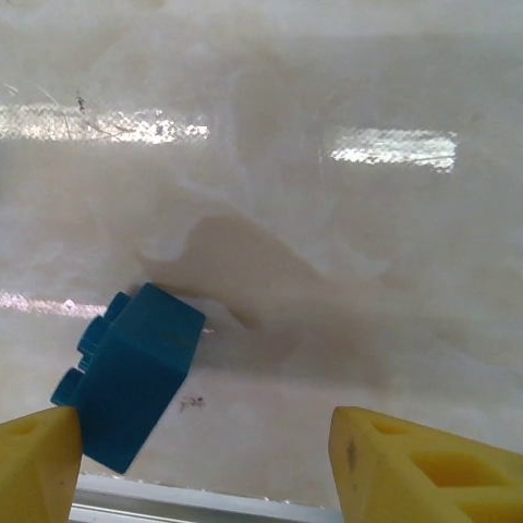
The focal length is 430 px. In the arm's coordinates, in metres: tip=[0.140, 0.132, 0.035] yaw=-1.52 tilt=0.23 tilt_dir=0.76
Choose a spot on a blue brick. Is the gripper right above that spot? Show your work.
Blue brick: pixel (138, 348)
Going straight down, the gripper lands at: (220, 365)
Gap right in the image ≈ -0.013 m
Gap up in the image ≈ 0.019 m
Image right, in the arm's axes = (cos(yaw), sin(yaw)) = (cos(-1.52), sin(-1.52)) = (0.051, -0.999)
Image up, in the arm's axes = (-sin(yaw), cos(yaw)) = (0.999, 0.051)
Move = gap right × image right + gap up × image up = -0.013 × (0.051, -0.999) + 0.019 × (0.999, 0.051) = (0.018, 0.014) m
New position = tip + move = (0.140, 0.132) + (0.018, 0.014) = (0.158, 0.146) m
Distance to move = √(0.018² + 0.014²) = 0.023 m
Lined up (within 0.02 m)? 0.023 ≥ 0.02, so no
